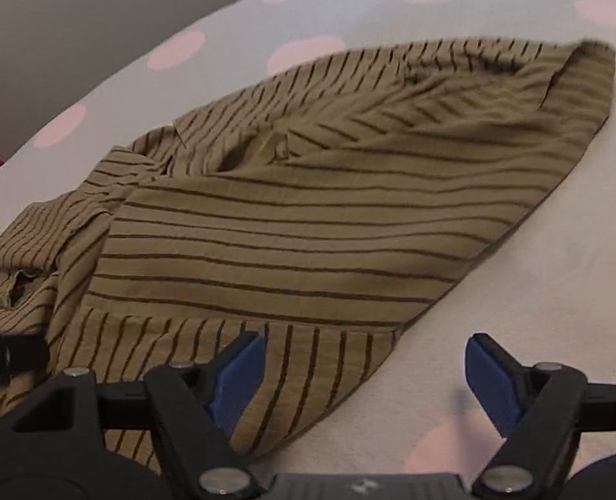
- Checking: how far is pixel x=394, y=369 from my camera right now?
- Approximately 19.0 centimetres
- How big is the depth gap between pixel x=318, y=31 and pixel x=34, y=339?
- Approximately 19.3 centimetres
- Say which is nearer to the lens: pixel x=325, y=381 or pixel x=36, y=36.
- Pixel x=325, y=381
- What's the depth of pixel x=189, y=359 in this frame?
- Approximately 20.4 centimetres
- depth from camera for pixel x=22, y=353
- Approximately 19.3 centimetres
